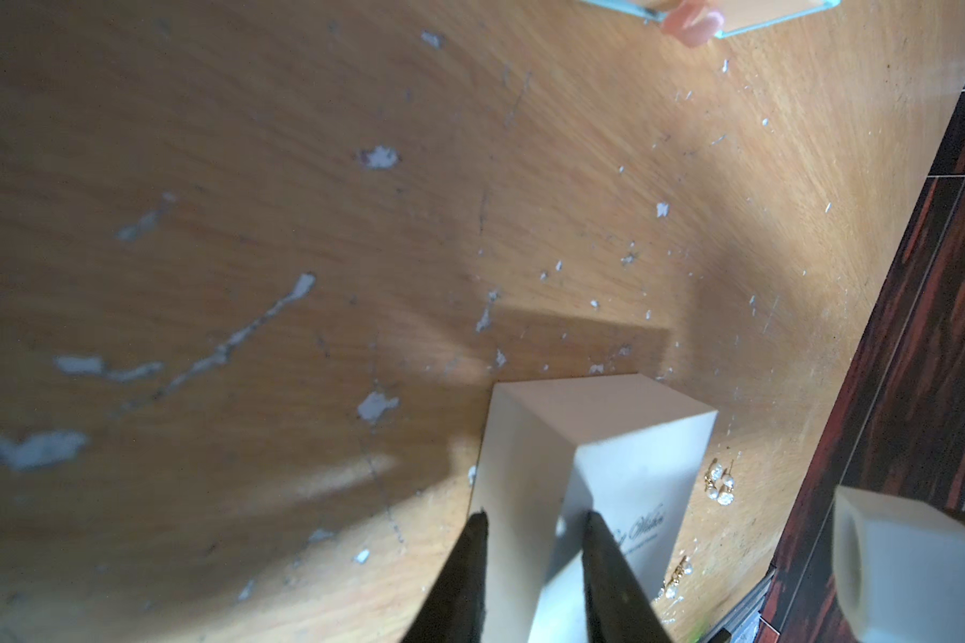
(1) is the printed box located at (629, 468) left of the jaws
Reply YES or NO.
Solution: NO
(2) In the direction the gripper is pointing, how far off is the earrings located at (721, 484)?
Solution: Around 14 centimetres to go.
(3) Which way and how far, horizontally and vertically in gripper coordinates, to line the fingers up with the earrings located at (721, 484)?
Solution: To line the gripper up with the earrings located at (721, 484) in its own frame, it should move 16 centimetres right and 15 centimetres down.
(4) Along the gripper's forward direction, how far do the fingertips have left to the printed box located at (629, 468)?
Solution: 1 centimetre from the fingertips.
